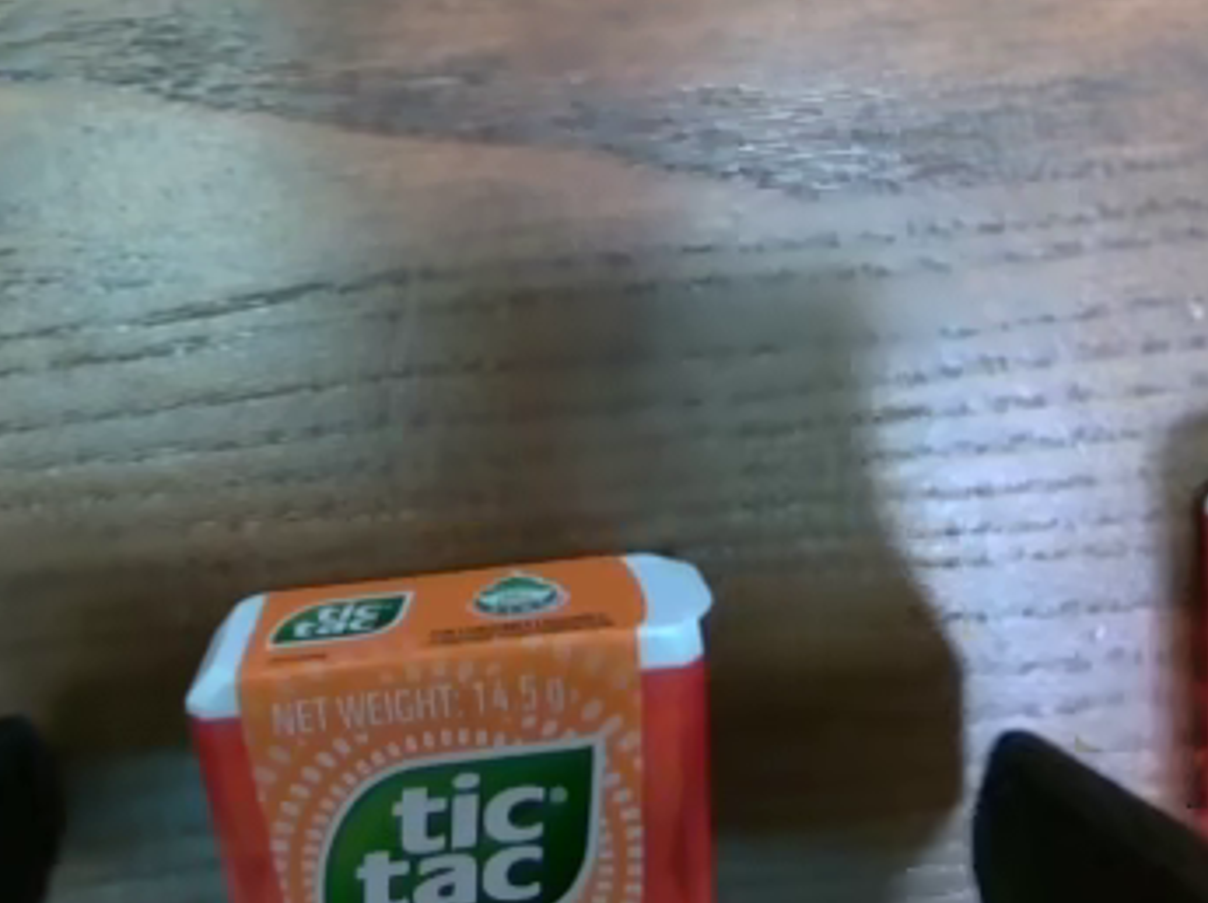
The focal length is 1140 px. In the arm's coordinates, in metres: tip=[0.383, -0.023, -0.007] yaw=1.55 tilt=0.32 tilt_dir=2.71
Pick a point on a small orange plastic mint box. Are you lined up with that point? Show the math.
Small orange plastic mint box: at (456, 775)
Where the gripper would land: (493, 797)
Error right in the image ≈ -0.004 m
Error up in the image ≈ 0.009 m
Image right, in the arm's axes = (cos(yaw), sin(yaw)) = (cos(1.55), sin(1.55)) = (0.021, 1.000)
Image up, in the arm's axes = (-sin(yaw), cos(yaw)) = (-1.000, 0.021)
Move = error right × image right + error up × image up = -0.004 × (0.021, 1.000) + 0.009 × (-1.000, 0.021) = (-0.009, -0.004) m
Goal = tip + move = (0.383, -0.023) + (-0.009, -0.004) = (0.374, -0.027) m
Length of the move = √((-0.009)² + (-0.004)²) = 0.010 m
Lined up (within 0.02 m)? 0.010 < 0.02, so yes
